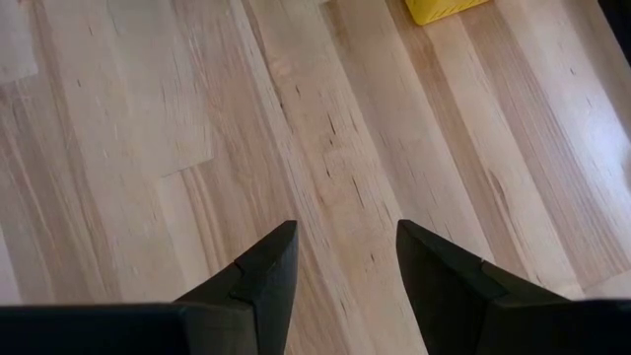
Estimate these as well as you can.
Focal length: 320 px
Query: Depth estimate for the spot at column 257, row 96, please.
A. 42.4 cm
B. 19.9 cm
C. 90.2 cm
Result: B.
Query: From the camera, how far is the spot at column 334, row 312?
A. 40.1 cm
B. 18.6 cm
C. 185.0 cm
D. 86.1 cm
Result: B.
Query: I want to know how far the spot at column 519, row 67 is from the camera.
A. 21.0 cm
B. 86.6 cm
C. 42.7 cm
Result: A.
Query: camera to the spot at column 548, row 216 distance pls
A. 28.1 cm
B. 10.0 cm
C. 14.1 cm
D. 19.9 cm
Result: D.
Query: Looking at this photo, what's the depth of the spot at column 385, row 294?
A. 9.7 cm
B. 18.9 cm
C. 36.8 cm
D. 5.0 cm
Result: B.
Query: What's the camera's distance to the spot at column 56, row 20?
A. 19.8 cm
B. 14.1 cm
Result: A.
Query: Tell me the distance between the camera and the spot at column 340, row 177.
A. 19.6 cm
B. 13.2 cm
Result: A.
